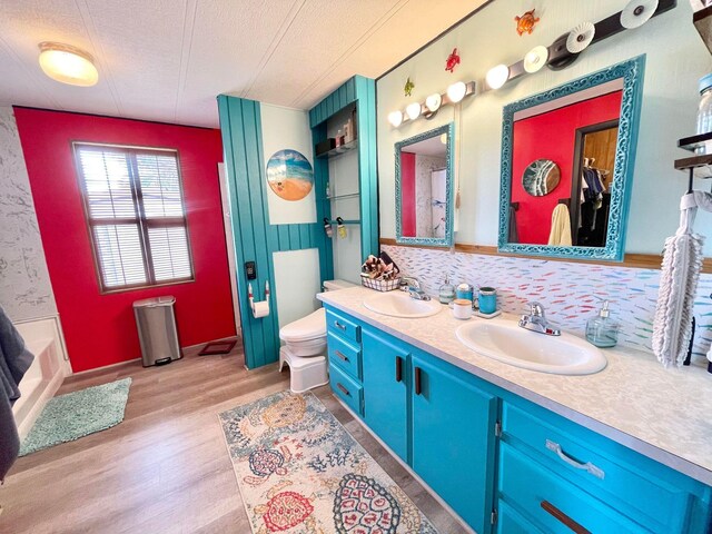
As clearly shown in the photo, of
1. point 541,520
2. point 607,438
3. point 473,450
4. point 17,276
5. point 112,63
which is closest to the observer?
point 607,438

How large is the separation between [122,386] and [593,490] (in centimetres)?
327

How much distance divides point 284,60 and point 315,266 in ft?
5.84

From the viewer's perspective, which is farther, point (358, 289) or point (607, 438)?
point (358, 289)

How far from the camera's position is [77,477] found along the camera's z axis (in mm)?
1637

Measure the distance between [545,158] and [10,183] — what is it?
3.93 meters

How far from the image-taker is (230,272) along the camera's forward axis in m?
3.44

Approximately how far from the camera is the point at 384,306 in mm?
1941

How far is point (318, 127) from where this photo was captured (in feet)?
9.28

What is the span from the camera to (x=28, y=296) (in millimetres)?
2533

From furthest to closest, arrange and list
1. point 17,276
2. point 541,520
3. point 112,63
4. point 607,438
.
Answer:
point 17,276 > point 112,63 > point 541,520 > point 607,438

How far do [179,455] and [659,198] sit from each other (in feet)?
8.88

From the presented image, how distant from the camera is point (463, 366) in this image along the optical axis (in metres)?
1.08

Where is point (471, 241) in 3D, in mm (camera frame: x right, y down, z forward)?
(673, -146, 1668)

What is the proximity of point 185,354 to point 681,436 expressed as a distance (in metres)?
3.68

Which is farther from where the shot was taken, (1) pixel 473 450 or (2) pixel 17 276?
(2) pixel 17 276

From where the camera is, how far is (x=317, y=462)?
1.67m

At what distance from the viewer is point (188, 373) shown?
2758 millimetres

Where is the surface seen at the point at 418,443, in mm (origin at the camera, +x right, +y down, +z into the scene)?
(312, 876, 1416)

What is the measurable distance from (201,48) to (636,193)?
232cm

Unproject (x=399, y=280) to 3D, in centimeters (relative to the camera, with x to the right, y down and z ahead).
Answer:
(33, 11, 216)

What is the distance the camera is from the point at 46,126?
2.47 m

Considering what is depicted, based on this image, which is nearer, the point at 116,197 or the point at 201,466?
the point at 201,466
